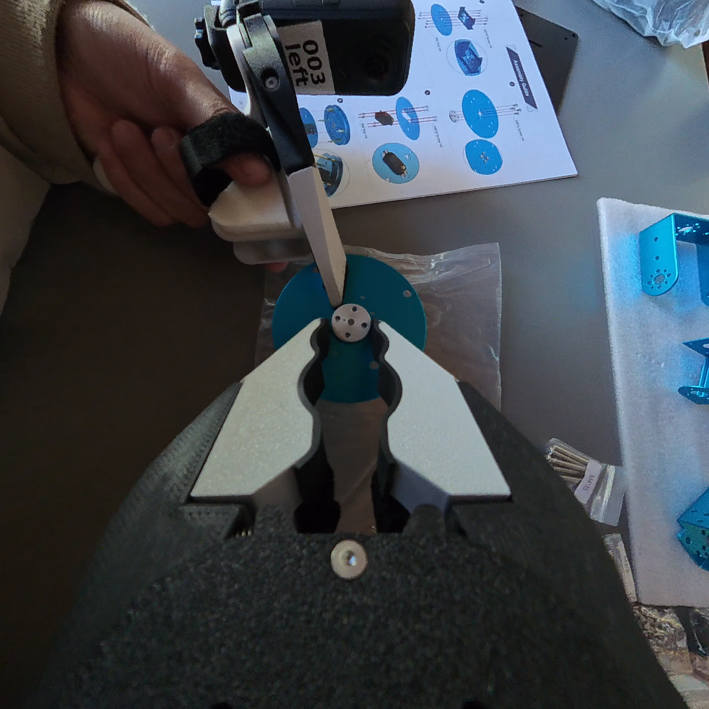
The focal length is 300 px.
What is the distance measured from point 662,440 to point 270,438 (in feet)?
0.967

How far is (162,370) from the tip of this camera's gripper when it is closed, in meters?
0.135

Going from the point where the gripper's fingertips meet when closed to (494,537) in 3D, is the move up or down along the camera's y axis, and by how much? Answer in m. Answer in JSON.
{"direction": "down", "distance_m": 0.049}

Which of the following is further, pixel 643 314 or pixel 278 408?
pixel 643 314

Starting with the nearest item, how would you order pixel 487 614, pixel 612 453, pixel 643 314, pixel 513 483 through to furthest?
1. pixel 487 614
2. pixel 513 483
3. pixel 612 453
4. pixel 643 314

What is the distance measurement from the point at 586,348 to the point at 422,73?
0.280m

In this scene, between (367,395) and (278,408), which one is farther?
(367,395)

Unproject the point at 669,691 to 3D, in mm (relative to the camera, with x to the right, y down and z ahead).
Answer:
(42, 45, 40)

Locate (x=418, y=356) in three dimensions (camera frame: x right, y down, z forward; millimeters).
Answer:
(23, 1, 107)

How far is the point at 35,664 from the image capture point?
0.158 metres

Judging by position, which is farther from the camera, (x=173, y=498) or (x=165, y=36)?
(x=165, y=36)

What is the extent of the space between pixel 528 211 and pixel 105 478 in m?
0.367

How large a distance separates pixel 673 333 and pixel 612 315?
53mm

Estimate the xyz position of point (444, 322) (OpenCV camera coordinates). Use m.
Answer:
(0.067, -0.024, 0.222)

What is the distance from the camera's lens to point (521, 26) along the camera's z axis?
294 millimetres

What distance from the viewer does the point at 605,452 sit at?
219 millimetres

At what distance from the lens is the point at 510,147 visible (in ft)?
0.873

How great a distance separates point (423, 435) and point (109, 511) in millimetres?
204

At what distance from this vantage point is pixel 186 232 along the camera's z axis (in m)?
0.216

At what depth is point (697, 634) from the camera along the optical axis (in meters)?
0.195

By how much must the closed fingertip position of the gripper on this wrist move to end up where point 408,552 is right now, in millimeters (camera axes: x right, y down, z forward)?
(10, 49, -102)

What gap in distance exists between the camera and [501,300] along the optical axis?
0.771ft

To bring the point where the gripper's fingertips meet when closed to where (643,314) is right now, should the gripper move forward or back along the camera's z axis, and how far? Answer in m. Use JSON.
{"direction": "forward", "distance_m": 0.091}

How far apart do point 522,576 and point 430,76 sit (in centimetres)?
36.6

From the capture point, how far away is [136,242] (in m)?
0.211

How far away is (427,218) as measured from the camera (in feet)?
0.798

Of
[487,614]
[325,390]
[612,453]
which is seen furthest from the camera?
[612,453]
